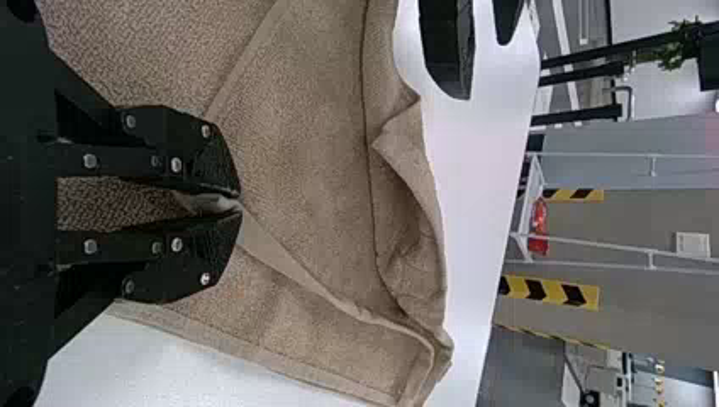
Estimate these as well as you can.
Query: How much distance separates the camera from the spot at pixel (677,121)? Use m.
Result: It's roughly 2.19 meters from the lens.
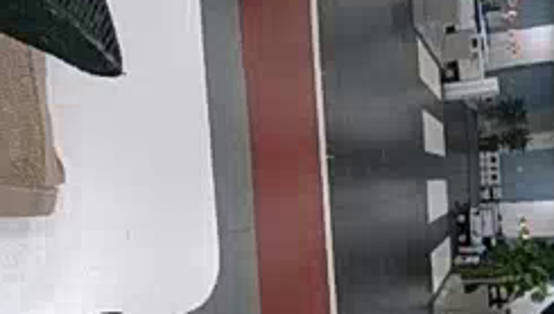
Query: How much distance separates the camera from the spot at pixel (299,190)? Use m.
Result: It's roughly 2.67 meters from the lens.
